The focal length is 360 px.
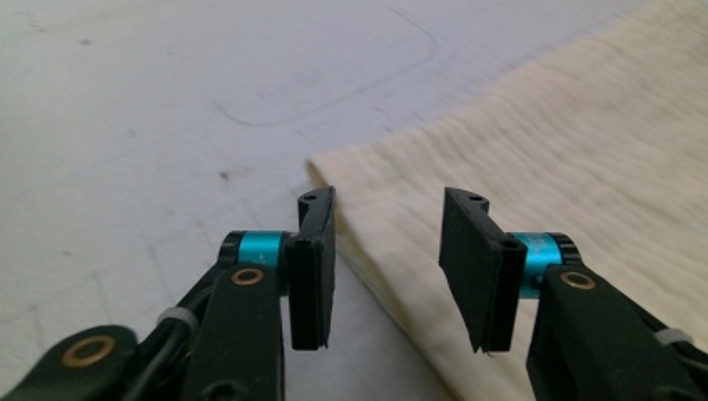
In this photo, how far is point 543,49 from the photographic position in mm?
235

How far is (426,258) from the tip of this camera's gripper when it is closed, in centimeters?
3.6

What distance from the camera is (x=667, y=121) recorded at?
195mm

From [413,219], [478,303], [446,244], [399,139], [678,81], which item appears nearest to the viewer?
[478,303]

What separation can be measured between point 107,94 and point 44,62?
0.056 meters

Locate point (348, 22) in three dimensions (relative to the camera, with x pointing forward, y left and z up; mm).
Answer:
(248, 4, 122)

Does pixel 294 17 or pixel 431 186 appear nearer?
pixel 431 186

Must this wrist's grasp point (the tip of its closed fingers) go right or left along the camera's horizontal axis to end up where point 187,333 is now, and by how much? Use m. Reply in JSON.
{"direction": "left", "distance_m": 0.039}

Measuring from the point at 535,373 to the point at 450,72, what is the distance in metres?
0.183

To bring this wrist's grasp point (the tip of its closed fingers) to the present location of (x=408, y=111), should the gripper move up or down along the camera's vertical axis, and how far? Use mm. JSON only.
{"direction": "up", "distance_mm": 55}

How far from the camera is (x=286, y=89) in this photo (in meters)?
0.202

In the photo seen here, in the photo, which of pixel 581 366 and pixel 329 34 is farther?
pixel 329 34

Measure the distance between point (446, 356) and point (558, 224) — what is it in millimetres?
77

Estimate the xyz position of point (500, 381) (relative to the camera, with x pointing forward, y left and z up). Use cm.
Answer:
(11.5, -4.6, -5.8)

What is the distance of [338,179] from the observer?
16.3cm

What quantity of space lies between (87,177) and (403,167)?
141 millimetres

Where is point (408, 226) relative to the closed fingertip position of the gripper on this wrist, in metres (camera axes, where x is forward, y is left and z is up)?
(0.036, -0.012, -0.003)

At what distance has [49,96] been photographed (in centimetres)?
19.3

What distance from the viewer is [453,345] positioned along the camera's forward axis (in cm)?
12.1

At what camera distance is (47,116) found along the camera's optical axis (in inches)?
7.23

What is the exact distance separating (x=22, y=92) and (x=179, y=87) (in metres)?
0.082

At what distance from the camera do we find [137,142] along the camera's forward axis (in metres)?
0.174

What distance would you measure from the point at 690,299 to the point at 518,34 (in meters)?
0.187

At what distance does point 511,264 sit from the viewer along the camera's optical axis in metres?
0.073

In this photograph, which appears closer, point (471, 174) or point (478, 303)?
point (478, 303)

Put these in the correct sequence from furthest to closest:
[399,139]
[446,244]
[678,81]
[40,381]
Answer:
[678,81] > [399,139] > [446,244] > [40,381]

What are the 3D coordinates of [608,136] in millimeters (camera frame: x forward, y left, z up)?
(186, -131, 33)
